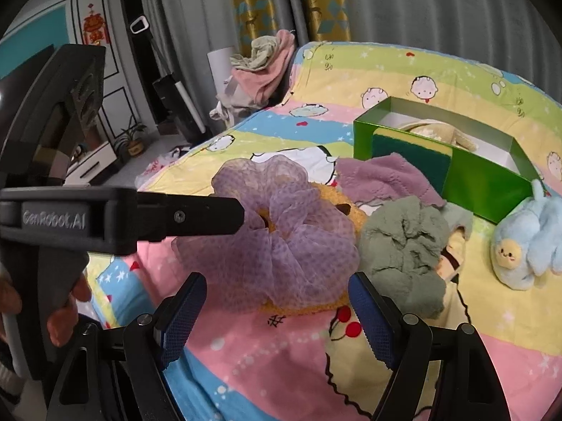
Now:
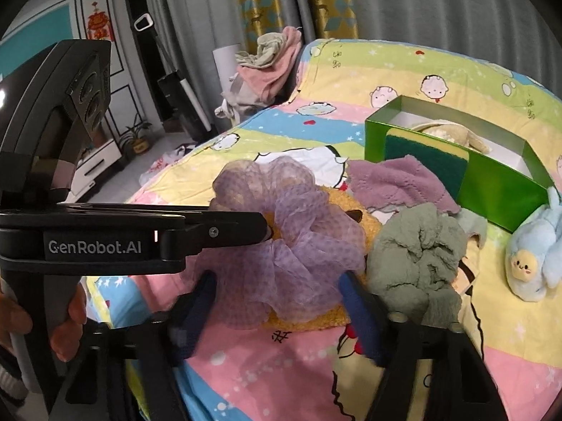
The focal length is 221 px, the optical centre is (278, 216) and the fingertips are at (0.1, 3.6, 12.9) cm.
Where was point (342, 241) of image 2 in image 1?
[334, 234]
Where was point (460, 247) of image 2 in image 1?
[442, 235]
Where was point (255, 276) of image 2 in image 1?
[254, 267]
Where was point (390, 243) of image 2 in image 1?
[375, 233]
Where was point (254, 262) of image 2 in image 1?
[252, 254]
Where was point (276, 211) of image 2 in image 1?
[271, 208]
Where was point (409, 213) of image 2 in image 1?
[392, 205]
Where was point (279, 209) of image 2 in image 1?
[273, 206]
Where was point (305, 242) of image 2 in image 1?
[299, 233]
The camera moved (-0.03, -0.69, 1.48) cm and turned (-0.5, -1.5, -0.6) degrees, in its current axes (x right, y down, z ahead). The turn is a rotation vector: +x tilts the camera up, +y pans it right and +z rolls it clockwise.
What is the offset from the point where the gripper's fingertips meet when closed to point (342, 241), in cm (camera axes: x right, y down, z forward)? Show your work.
Same point in image 1: (334, 234)
Lens distortion: too large to triangulate
Depth ~ 12.0 cm
Right of the camera = (x - centre x) * depth / focal length = (342 - 278) * 12.0 / 221 = 3.5 cm
Down from the camera = (y - centre y) * depth / focal length = (241 - 216) * 12.0 / 221 = 1.4 cm
Offset = (right, down, depth) - fingertips = (3.5, 1.4, 12.0) - (0.1, 3.6, 12.9) = (3.4, -2.2, -0.9) cm
Would the fingertips close on that exact spot? no
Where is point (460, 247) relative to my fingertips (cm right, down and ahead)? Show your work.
Same point in image 1: (442, 235)
Lens distortion: too large to triangulate
Depth ~ 11.5 cm
Right of the camera ~ 12.8 cm
Down from the camera ~ 2.2 cm
Offset = (right, down, depth) - fingertips = (12.8, 2.2, 11.5) - (0.1, 3.6, 12.9) = (12.7, -1.4, -1.4) cm
Would the fingertips close on that exact spot? no
